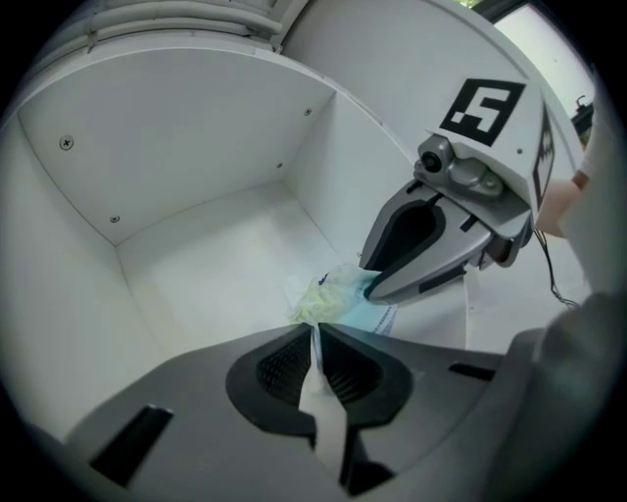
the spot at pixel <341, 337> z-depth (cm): 8.0
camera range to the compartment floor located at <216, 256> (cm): 22.7
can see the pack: yep
